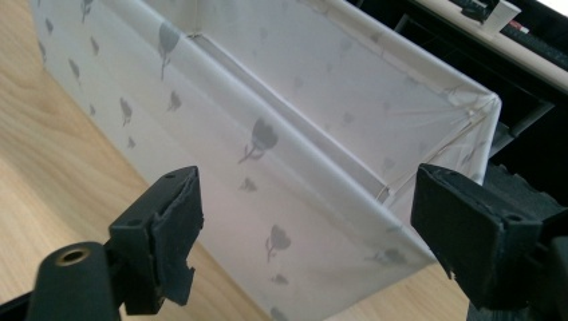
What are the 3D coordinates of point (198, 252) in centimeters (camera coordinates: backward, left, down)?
(-30.0, 8.7, 9.5)

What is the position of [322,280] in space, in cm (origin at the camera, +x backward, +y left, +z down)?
(-20.1, -2.7, 8.3)

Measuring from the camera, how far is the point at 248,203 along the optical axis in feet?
0.692

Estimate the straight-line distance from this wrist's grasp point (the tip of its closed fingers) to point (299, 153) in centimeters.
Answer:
5.1

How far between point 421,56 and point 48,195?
43.4 cm

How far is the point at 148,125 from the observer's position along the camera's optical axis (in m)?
0.257

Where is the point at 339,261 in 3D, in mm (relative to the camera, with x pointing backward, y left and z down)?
(-181, -35, 63)

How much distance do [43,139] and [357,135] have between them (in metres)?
0.405

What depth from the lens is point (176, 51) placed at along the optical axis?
0.191 meters

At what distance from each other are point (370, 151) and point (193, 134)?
0.311m

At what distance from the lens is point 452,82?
0.343m

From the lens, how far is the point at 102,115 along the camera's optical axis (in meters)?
0.317

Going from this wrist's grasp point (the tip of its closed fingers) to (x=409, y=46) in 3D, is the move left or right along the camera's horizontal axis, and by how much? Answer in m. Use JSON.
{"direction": "right", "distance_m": 0.143}

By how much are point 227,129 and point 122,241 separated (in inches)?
5.19

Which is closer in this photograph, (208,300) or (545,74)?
(208,300)

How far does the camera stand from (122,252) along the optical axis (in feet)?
0.208

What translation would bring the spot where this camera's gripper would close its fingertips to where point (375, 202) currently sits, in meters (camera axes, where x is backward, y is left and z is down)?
(-0.038, -0.039, 0.015)

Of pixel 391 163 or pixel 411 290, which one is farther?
pixel 391 163

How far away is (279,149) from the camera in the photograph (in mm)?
169

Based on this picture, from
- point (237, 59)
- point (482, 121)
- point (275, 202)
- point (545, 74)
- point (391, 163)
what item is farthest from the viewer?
point (545, 74)

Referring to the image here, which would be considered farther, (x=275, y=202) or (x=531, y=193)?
(x=531, y=193)

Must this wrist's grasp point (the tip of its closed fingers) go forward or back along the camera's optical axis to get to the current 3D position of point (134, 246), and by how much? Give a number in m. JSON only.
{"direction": "back", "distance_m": 0.049}

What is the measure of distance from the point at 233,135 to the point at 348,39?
287 mm

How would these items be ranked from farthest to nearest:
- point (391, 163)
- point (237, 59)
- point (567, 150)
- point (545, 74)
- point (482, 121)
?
point (567, 150) > point (545, 74) > point (237, 59) > point (391, 163) > point (482, 121)

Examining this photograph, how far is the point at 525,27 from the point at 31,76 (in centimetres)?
176.7

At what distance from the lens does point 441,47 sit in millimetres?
1548

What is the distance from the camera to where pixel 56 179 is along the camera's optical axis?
0.298 meters
